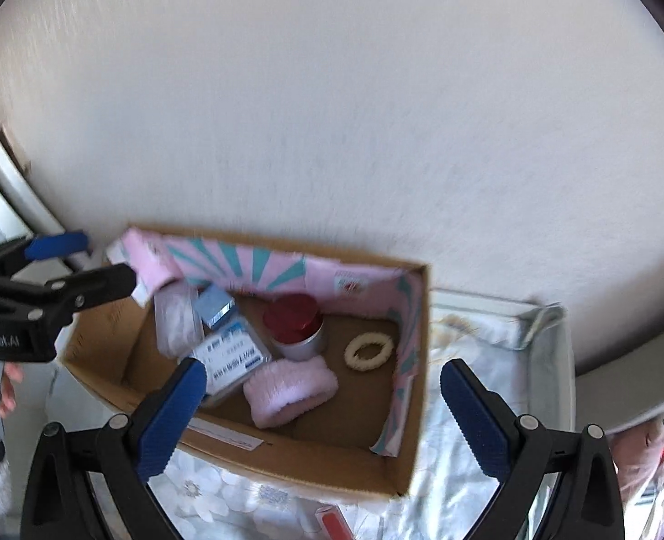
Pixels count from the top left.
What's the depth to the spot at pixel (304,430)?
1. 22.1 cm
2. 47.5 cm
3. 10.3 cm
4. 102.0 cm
1.
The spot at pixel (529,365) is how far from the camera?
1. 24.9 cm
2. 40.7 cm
1.
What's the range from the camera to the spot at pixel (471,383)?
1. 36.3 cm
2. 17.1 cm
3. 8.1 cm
3.
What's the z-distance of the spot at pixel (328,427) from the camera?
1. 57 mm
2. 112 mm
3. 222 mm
3.
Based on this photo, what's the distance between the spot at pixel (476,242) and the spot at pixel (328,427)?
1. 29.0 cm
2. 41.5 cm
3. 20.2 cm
3.
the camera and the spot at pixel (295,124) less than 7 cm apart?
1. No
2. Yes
1.
